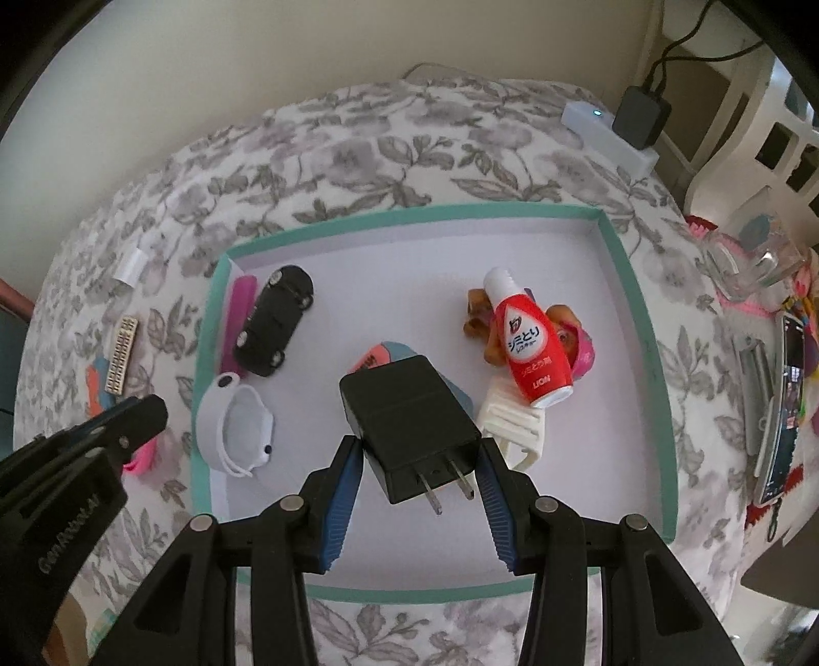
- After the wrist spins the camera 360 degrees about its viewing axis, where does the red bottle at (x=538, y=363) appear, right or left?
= right
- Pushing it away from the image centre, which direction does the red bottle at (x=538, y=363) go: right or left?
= right
